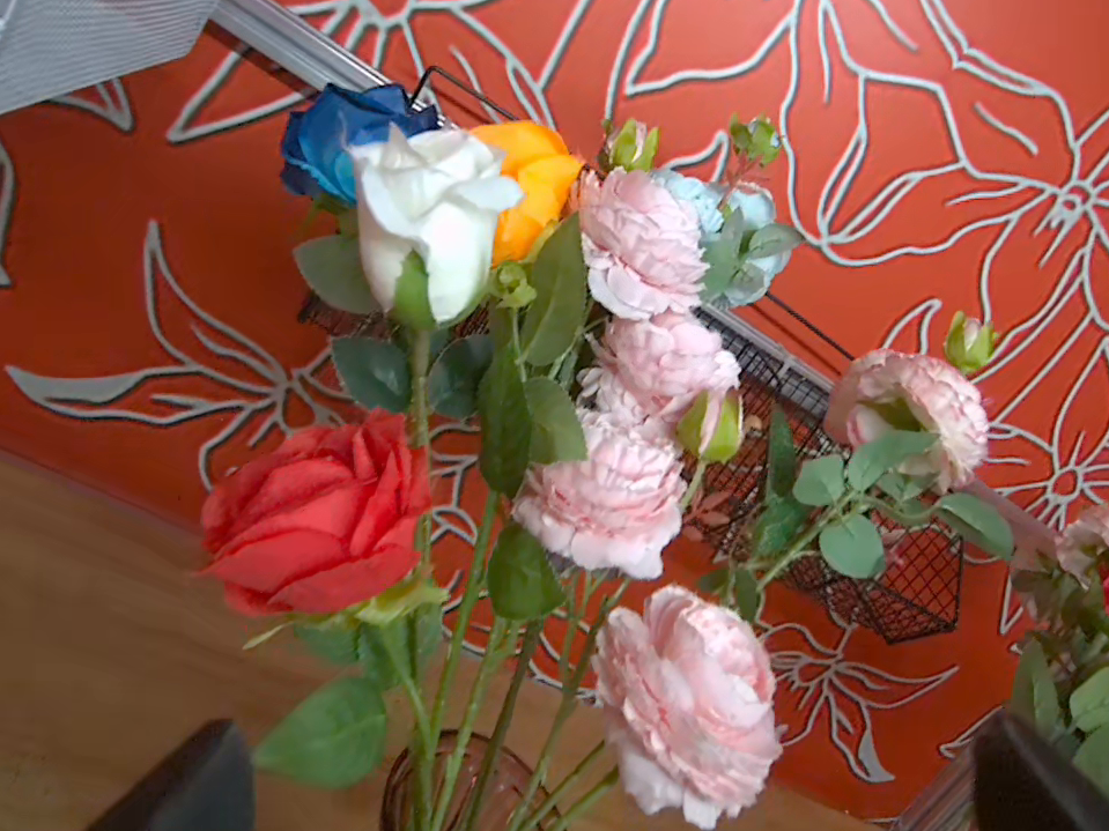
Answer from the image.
If this image loads line by line from the bottom up, which of the red rose at (316,514) or the orange-yellow bloom appears on screen first?
Answer: The red rose
Would you need to add to the red rose at (316,514)'s x-coordinate to reach the centre's x?
Answer: Yes
Keeping the red rose at (316,514) visible while masking the orange-yellow bloom, from which side of the image should a card slide in: left or right?
Answer: Right
